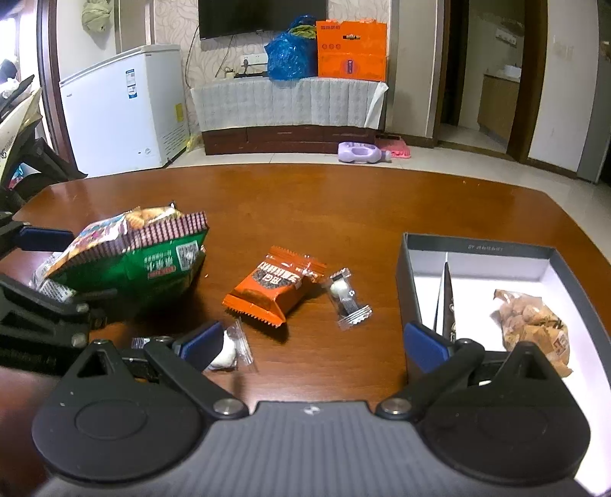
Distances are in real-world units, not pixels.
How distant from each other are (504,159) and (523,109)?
23.86 inches

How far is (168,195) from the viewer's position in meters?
0.415

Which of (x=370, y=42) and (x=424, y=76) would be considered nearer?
(x=370, y=42)

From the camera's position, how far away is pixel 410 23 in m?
1.536

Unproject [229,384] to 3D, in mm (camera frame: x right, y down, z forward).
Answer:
(-58, 93, 185)

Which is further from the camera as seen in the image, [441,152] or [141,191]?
[441,152]

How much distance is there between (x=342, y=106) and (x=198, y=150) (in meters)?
1.224

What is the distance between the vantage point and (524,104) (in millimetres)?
1874

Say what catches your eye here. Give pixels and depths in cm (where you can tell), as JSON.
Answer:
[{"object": "clear-wrapped candy", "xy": [345, 296]}, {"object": "grey box", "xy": [477, 245], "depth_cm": 24.5}, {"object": "orange snack pack", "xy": [271, 289], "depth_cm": 22.3}, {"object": "tan snack bag", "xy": [535, 325], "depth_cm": 16.7}, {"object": "white freezer", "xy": [121, 107], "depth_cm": 147.4}, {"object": "small white candy", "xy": [230, 351], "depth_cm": 19.6}]

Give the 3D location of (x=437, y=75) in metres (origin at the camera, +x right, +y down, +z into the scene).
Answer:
(1.026, -1.443, 1.785)

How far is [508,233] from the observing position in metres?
0.334

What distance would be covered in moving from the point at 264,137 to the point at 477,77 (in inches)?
120.21

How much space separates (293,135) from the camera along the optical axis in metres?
1.867

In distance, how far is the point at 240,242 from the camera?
1.036 ft

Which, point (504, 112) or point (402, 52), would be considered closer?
point (402, 52)

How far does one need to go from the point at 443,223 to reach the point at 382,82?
1.630 meters

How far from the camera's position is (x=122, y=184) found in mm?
468

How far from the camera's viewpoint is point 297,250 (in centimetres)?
30.4
